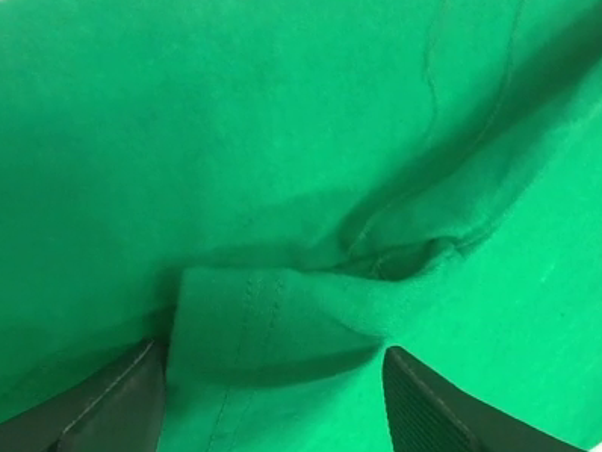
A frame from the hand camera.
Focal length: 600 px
Estimate the distance from the camera to pixel x=82, y=387. Report lengths in inches. No need to be exact. Answer in a sentence. Answer: From the viewpoint of this photo, pixel x=82, y=387 is 4 in away.
Estimate the distance from the camera to pixel x=357, y=8. Report lengths in inches. No need to be exact. Answer in a sentence. Answer: From the viewpoint of this photo, pixel x=357, y=8 is 5 in away.
Estimate the distance from the camera to pixel x=592, y=49. Report lengths in inches. No need to be exact. Answer in a sentence. Answer: From the viewpoint of this photo, pixel x=592, y=49 is 7 in away.
